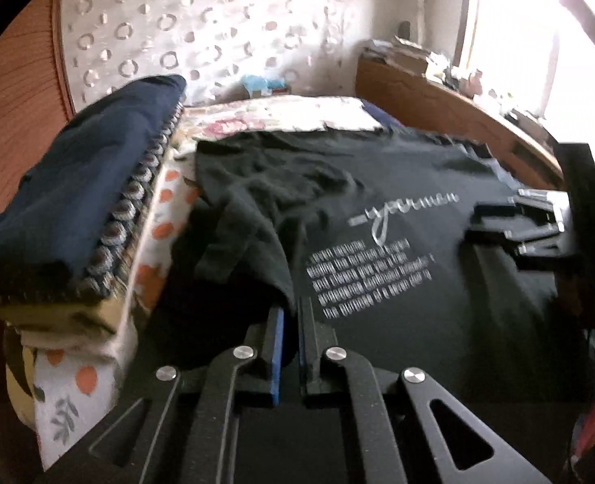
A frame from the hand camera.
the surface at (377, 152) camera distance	28.6cm.
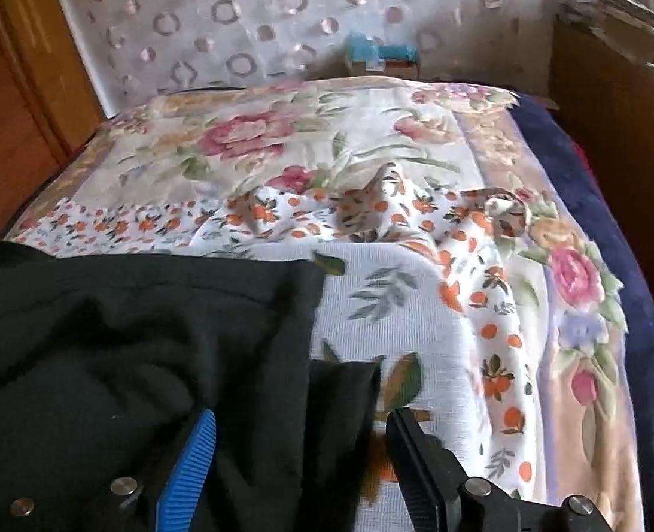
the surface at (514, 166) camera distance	76.2cm.
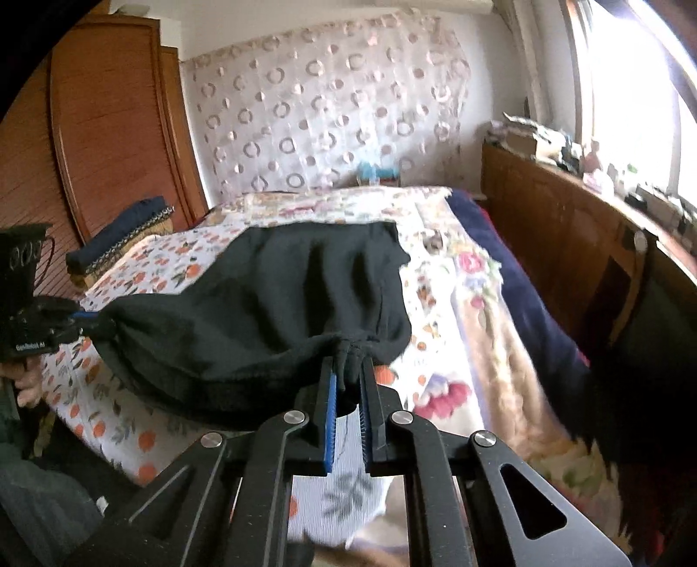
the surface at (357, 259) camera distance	28.6cm.
